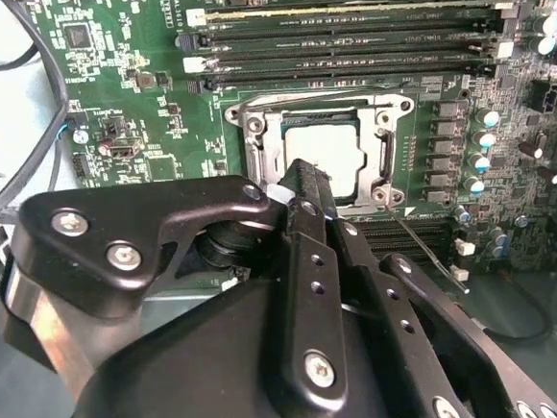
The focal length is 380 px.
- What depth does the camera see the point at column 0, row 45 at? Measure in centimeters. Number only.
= 20.5
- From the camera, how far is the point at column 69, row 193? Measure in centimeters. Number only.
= 7.6
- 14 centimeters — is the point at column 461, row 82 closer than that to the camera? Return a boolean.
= False
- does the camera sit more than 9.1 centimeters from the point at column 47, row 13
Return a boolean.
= True
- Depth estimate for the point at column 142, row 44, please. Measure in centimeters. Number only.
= 19.5
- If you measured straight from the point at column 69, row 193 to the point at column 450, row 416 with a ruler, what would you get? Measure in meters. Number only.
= 0.083
